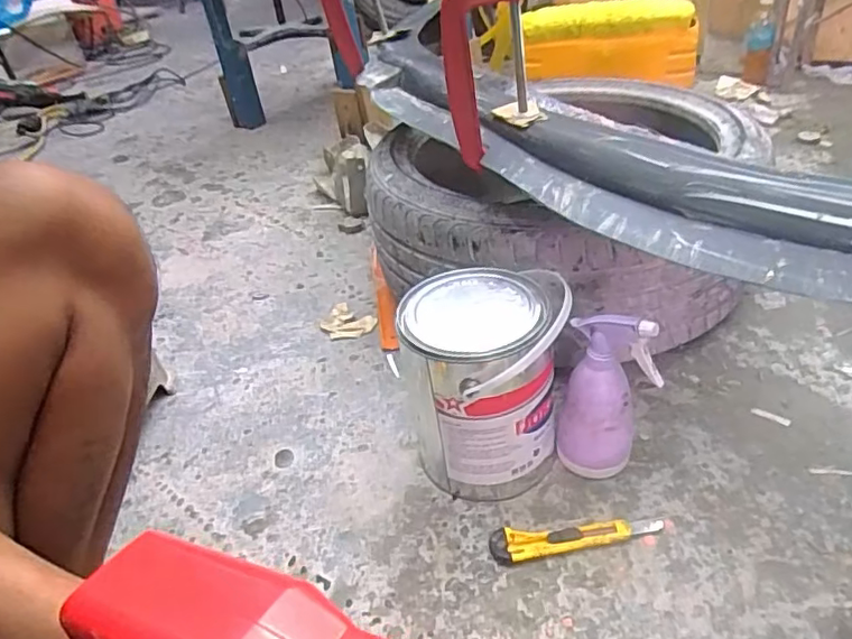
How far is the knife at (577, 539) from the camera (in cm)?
65.8
